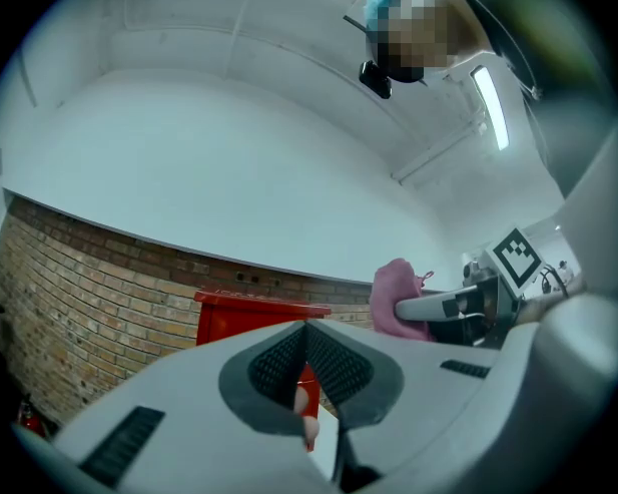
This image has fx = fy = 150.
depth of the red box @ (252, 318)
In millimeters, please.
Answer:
about 330 mm
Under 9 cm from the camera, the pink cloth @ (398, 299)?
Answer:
no
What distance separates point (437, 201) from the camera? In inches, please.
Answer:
about 83.0 in
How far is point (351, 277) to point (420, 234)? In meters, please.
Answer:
about 1.236 m
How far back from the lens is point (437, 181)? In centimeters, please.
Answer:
about 179.2 cm
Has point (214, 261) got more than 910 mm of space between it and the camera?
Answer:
no
